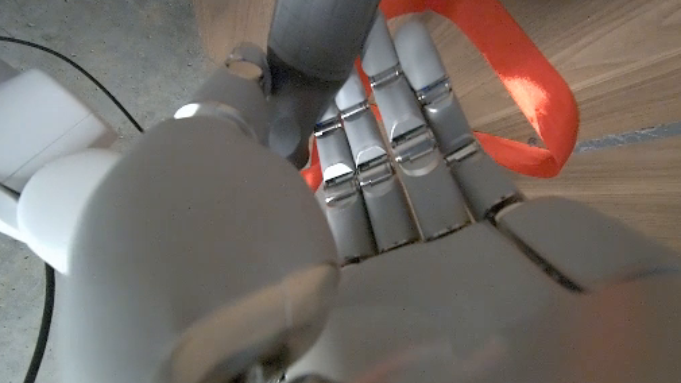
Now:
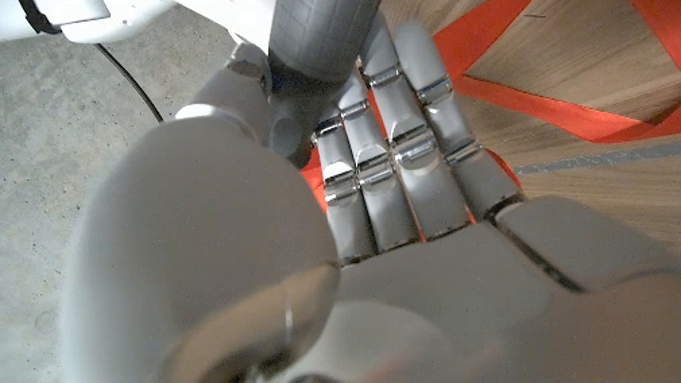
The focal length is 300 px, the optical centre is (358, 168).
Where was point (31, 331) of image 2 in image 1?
out of view
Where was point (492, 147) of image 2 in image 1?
hidden
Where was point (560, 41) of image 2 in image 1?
hidden
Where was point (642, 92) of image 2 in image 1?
[501, 116]
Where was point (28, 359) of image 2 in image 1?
out of view
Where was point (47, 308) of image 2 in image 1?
out of view
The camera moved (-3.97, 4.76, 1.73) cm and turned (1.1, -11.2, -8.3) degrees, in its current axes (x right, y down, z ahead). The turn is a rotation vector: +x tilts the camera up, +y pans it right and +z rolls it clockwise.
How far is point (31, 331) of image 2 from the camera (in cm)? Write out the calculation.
Match in image 1: out of view, so can't triangulate
Depth ≈ 67.0 cm
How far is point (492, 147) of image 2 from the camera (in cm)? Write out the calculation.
Match in image 1: hidden, so can't triangulate
Depth ≈ 52.6 cm
